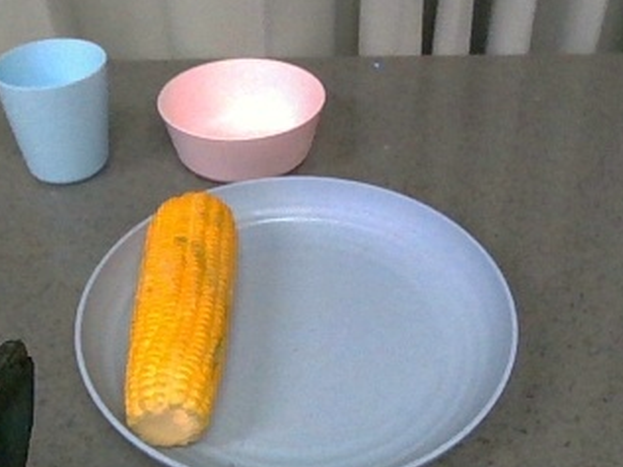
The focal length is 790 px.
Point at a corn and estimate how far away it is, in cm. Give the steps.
Location: (178, 335)
Endpoints: (134, 312), (227, 325)
Size in pixels = √((227 − 134)² + (325 − 312)²) = 94 px
Physical size ≈ 4.6 cm
Distance from the camera = focal length × physical size / size in pixels = 790 × 4.6 / 94 = 38.7 cm
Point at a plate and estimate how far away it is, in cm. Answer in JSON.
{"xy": [375, 320], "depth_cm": 42.8}
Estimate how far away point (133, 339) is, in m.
0.371
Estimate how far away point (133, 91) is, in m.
0.667
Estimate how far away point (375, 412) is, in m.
0.376
